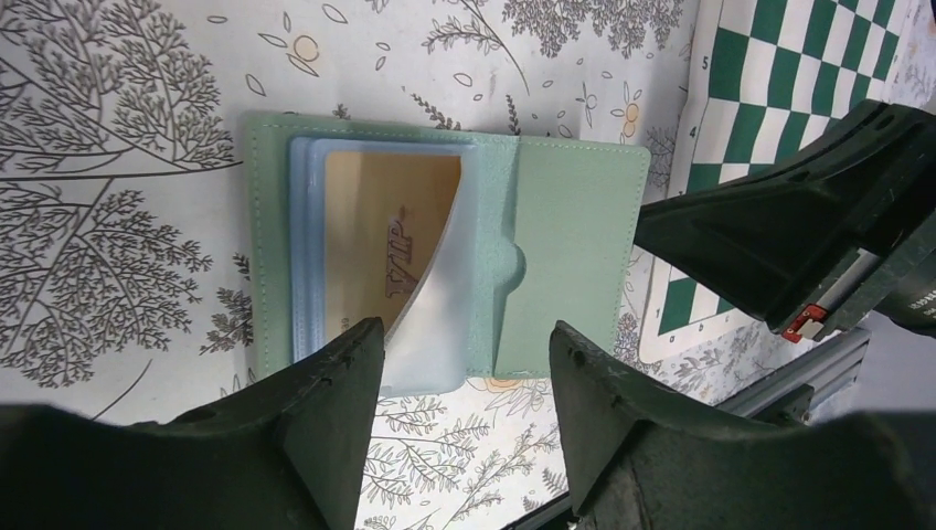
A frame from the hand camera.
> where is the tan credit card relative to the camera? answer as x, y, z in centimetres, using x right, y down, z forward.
[-2.8, -2.7, 15.9]
